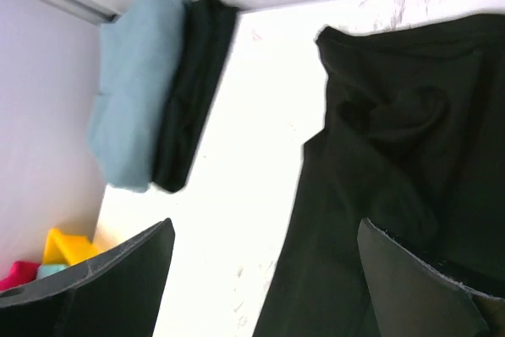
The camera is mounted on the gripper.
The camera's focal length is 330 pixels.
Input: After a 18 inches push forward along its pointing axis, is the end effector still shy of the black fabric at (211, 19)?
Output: nope
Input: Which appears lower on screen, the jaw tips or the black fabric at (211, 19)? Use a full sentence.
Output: The jaw tips are lower in the shot.
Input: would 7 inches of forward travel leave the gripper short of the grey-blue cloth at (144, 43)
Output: yep
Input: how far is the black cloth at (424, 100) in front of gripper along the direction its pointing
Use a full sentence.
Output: Counting only the direction the gripper points, the black cloth at (424, 100) is ahead of the jaw tips by 3 inches.
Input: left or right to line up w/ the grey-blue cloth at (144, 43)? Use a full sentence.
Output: The grey-blue cloth at (144, 43) is positioned to the gripper's left.
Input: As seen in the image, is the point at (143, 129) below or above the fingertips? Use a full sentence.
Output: The point at (143, 129) appears above the fingertips in the image.
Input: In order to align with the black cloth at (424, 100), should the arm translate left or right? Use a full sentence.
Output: To grasp the black cloth at (424, 100), the jaws have to slide right.
